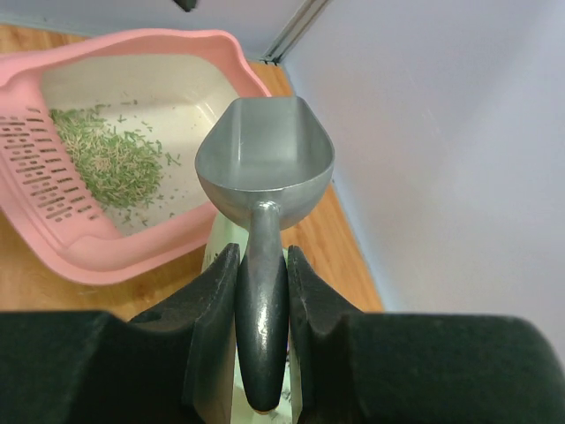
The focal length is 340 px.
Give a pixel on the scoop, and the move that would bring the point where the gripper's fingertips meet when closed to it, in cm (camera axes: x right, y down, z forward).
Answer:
(266, 164), offset (-0.3, -5.0, 8.3)

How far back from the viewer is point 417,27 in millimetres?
589

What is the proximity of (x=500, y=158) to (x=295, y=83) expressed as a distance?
0.48 meters

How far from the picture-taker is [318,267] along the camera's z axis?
629 mm

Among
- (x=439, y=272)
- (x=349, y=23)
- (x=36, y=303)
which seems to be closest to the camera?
(x=36, y=303)

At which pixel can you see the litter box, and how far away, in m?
(150,256), 0.368 m

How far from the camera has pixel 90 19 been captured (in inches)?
22.39

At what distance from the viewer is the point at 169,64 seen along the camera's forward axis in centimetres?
51.0

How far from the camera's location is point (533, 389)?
3.0cm

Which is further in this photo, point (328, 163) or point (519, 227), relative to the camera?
point (519, 227)

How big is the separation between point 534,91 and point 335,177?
15.00 inches

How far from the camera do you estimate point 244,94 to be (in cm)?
54.1

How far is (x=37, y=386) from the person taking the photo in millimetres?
30

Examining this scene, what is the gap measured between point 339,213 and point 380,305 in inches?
7.94

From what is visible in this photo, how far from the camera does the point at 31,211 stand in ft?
1.05

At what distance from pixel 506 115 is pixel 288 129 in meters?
0.43

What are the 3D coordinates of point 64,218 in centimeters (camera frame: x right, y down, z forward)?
(-21.1, 0.9, 33.4)

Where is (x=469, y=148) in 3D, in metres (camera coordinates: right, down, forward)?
(0.309, -0.099, 0.556)

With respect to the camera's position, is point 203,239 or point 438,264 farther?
point 438,264
